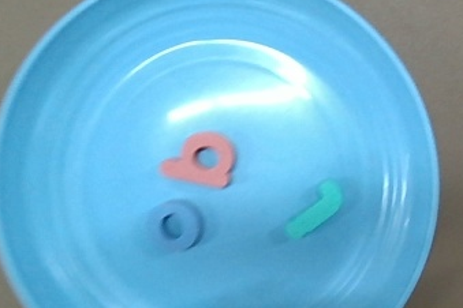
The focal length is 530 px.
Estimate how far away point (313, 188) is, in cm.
25.4
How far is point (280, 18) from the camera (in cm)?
24.2
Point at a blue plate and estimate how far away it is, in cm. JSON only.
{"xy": [74, 96], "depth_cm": 24.2}
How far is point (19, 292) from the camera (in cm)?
23.0
